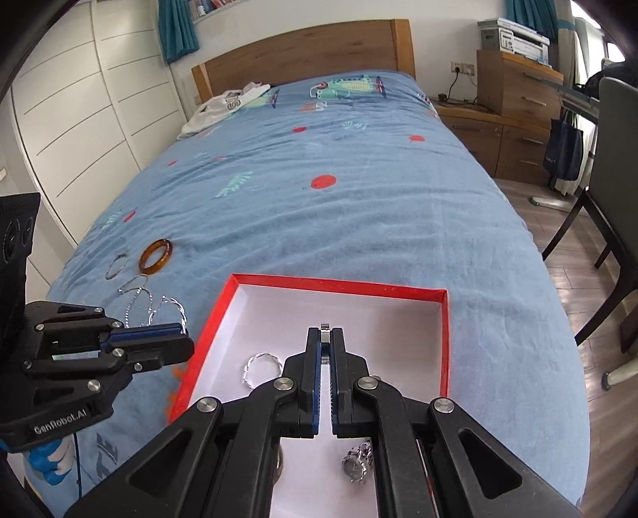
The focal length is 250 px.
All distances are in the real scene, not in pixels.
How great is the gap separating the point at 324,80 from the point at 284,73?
453 mm

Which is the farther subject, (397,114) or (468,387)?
(397,114)

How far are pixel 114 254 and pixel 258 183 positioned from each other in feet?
1.25

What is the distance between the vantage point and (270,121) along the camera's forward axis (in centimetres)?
82.4

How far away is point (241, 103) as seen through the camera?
3.568ft

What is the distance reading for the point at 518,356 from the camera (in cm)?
16.2

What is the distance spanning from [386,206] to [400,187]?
62 millimetres

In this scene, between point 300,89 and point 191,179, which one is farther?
point 300,89

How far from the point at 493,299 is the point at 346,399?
0.21 m

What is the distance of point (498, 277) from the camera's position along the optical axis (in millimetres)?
222

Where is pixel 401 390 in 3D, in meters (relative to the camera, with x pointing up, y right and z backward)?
(-0.094, 0.060, -0.171)

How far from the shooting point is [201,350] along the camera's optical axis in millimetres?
198

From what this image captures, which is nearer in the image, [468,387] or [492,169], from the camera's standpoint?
[468,387]

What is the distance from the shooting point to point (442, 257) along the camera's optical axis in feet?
0.81

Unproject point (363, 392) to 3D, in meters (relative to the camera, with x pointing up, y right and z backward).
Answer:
(-0.040, 0.013, -0.074)

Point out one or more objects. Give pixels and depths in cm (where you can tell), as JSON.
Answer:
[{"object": "small silver ring", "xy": [325, 337]}, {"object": "chain", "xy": [138, 291]}, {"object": "white floor", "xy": [577, 292]}, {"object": "amber bangle", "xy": [156, 257]}, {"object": "twisted silver hoop", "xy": [259, 365]}, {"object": "watch", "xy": [357, 464], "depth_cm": 13.2}]

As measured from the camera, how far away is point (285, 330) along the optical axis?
0.23 metres

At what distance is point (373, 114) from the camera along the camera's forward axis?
27.30 inches
